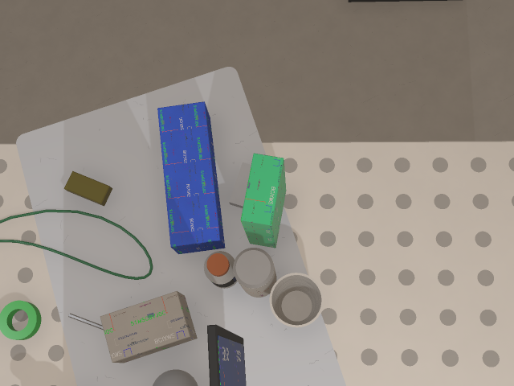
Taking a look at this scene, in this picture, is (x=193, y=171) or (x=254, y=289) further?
(x=193, y=171)

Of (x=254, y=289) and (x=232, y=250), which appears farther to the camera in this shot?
(x=232, y=250)

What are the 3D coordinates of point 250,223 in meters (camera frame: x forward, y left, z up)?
(0.888, 0.009, -0.039)

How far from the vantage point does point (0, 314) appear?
1.02 metres

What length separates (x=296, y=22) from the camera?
2.12 m

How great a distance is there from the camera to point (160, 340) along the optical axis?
94.9cm

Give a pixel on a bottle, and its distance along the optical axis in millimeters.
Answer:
(220,269), 944 millimeters

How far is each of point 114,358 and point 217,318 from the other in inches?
6.27

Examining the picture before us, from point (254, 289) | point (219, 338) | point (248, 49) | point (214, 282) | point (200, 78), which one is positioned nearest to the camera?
point (219, 338)

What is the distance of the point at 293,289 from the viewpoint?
39.91 inches

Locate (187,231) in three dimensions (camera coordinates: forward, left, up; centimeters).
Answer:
(98.5, 9.8, -5.4)

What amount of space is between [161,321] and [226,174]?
0.819 ft

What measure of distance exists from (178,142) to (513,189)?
50.1 centimetres

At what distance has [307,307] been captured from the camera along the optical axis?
3.327 ft

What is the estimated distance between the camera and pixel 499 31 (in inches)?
81.59

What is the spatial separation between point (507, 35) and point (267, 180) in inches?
57.37

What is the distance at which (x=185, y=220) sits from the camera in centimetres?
98.9

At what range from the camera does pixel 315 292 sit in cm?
95.7
